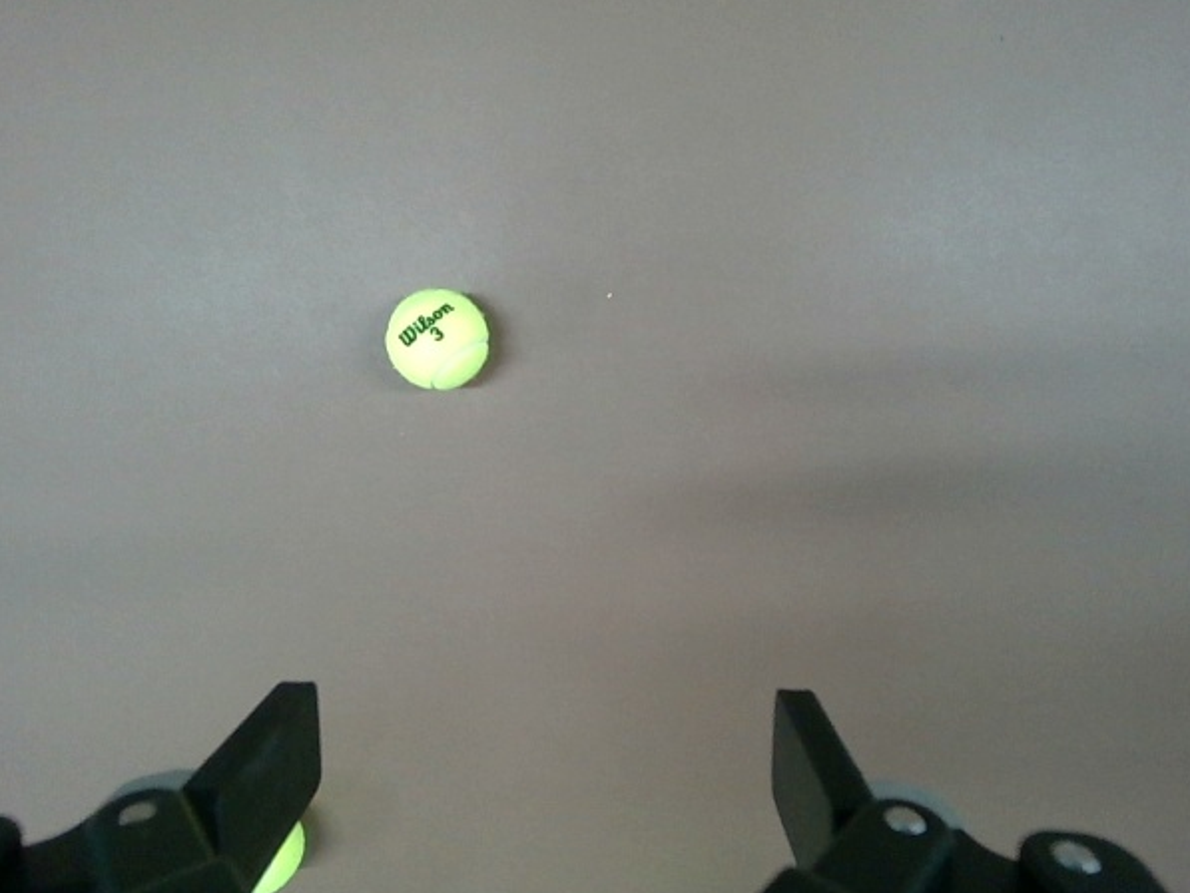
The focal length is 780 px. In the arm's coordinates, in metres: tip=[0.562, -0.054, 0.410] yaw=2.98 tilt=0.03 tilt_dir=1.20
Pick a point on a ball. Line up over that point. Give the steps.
Ball: at (437, 333)
Where the gripper would land: (586, 458)
Error right in the picture ≈ -0.094 m
Error up in the picture ≈ 0.093 m
Picture right, in the arm's axes = (cos(yaw), sin(yaw)) = (cos(2.98), sin(2.98)) = (-0.987, 0.161)
Picture up, in the arm's axes = (-sin(yaw), cos(yaw)) = (-0.161, -0.987)
Move = error right × picture right + error up × picture up = -0.094 × (-0.987, 0.161) + 0.093 × (-0.161, -0.987) = (0.078, -0.107) m
New position = tip + move = (0.562, -0.054) + (0.078, -0.107) = (0.640, -0.161) m
Length of the move = √(0.078² + (-0.107)²) = 0.132 m
Lined up to begin with (within 0.02 m)? 0.132 ≥ 0.02, so no
